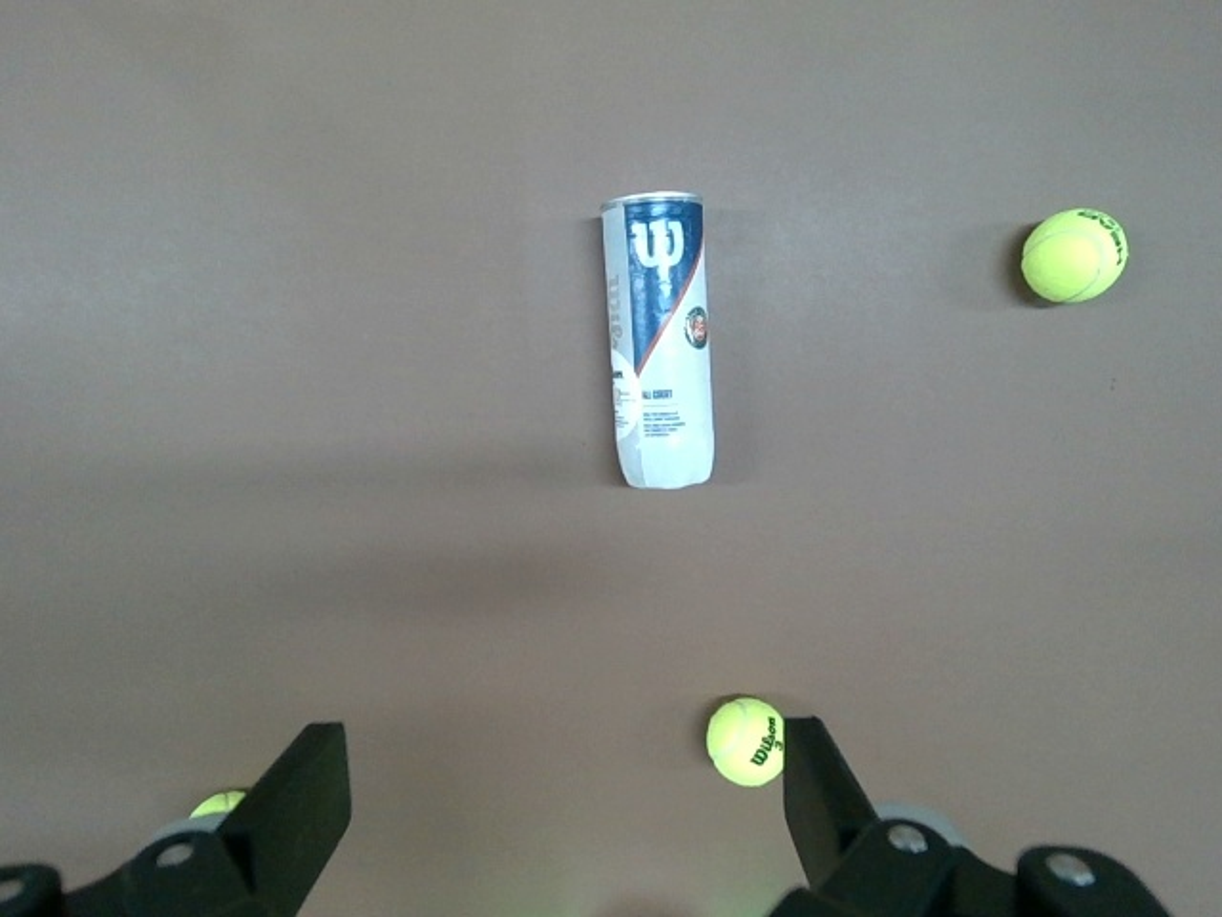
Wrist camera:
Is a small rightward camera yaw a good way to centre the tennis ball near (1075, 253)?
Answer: yes
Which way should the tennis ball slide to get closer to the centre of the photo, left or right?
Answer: left
